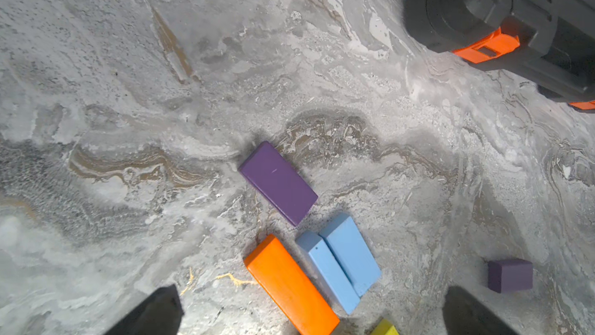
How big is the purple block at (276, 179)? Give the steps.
Actual size ≈ 6.0 cm
Endpoints: (251, 154), (308, 211)
Apparent size = √((308 − 251)² + (211 − 154)²) = 81 px
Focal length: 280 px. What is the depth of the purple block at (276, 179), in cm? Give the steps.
Distance from the camera = focal length × actual size / apparent size = 280 × 6.0 / 81 = 20.7 cm
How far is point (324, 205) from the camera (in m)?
0.242
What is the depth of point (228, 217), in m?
0.209
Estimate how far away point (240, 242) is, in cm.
21.2
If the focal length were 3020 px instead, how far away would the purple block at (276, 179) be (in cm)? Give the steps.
Distance from the camera = focal length × actual size / apparent size = 3020 × 6.0 / 81 = 223.7 cm
